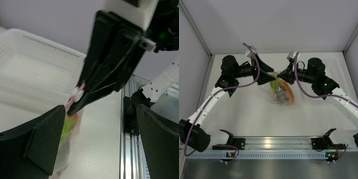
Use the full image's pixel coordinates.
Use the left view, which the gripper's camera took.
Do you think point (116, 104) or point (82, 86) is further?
point (116, 104)

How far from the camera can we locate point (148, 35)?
0.743 ft

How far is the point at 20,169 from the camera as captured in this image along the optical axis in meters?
0.073

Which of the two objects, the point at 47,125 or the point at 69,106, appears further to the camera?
the point at 69,106

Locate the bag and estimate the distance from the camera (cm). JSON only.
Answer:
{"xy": [66, 136], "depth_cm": 21.4}

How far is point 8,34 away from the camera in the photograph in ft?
1.939

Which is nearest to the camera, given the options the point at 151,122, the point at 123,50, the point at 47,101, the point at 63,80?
the point at 151,122

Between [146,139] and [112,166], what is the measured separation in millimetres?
432

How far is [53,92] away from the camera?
480mm

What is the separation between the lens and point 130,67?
196mm

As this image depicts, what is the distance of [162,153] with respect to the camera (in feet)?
0.273

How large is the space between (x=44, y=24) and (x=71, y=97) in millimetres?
702

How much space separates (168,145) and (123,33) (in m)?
0.119

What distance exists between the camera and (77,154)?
475mm

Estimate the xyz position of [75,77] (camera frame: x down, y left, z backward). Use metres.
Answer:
(-0.054, 0.065, -0.678)

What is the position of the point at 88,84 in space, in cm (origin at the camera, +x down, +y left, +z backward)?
(-0.6, 0.1, -18.0)

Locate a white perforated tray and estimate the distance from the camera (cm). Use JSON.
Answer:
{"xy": [23, 67], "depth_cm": 63.8}

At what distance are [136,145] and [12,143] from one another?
57.8 cm

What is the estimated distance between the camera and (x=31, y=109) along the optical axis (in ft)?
1.723
